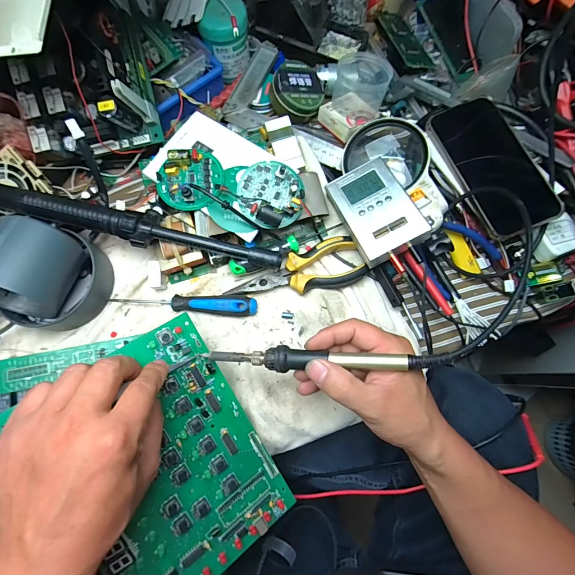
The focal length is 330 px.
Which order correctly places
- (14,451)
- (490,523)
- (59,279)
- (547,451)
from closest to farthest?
(14,451)
(490,523)
(59,279)
(547,451)

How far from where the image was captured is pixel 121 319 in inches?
14.53

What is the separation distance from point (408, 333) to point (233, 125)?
1.090 feet

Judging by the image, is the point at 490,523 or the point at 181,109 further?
the point at 181,109

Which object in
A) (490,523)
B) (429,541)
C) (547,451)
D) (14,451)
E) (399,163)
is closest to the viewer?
(14,451)

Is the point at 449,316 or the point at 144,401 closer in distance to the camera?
the point at 144,401

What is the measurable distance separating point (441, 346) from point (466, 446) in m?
0.120

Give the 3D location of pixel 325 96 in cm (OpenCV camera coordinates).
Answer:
(4.8, -24.2, 41.6)

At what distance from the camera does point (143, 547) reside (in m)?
0.270

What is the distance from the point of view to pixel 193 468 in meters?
0.293

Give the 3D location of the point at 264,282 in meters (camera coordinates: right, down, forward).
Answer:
(-0.026, -0.006, 0.363)

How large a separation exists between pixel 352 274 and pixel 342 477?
0.232m

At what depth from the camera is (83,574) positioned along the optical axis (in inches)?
7.51

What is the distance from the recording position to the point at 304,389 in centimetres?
28.8

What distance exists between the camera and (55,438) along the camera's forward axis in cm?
18.9

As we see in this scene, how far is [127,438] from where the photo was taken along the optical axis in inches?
7.84

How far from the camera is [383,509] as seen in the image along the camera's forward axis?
467mm

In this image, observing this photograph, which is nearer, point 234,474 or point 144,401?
point 144,401

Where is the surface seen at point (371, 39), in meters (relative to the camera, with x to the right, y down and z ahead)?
(0.118, -0.348, 0.462)

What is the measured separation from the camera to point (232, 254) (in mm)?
341

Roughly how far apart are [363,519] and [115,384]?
42.6 centimetres

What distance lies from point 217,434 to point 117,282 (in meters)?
0.208

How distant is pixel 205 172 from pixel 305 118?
16.9 cm
